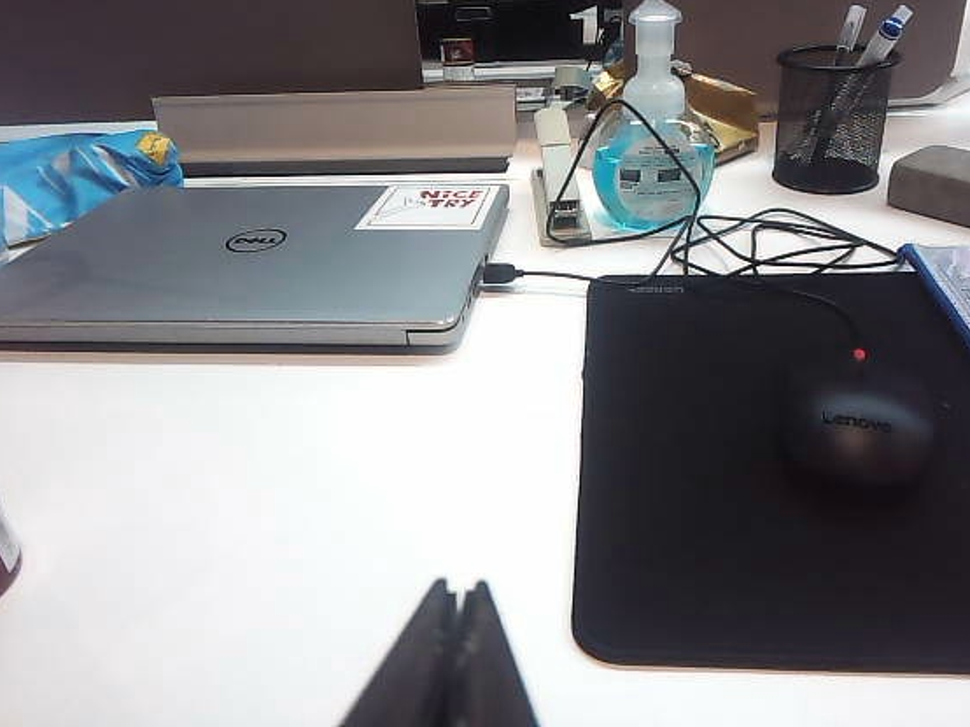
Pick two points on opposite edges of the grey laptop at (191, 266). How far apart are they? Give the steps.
True size ≈ 31.9 cm
Edges: (7, 266), (482, 266)
Size in pixels = 482 − 7 = 475 px
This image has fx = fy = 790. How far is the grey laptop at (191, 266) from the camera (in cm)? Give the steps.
Distance = focal length × true size ÷ size in pixels = 790 × 31.9 ÷ 475 = 53.1 cm
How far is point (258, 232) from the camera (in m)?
0.562
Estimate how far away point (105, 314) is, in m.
0.462
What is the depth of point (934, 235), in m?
0.554
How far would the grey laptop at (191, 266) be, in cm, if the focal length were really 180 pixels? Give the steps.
Distance = focal length × true size ÷ size in pixels = 180 × 31.9 ÷ 475 = 12.1 cm
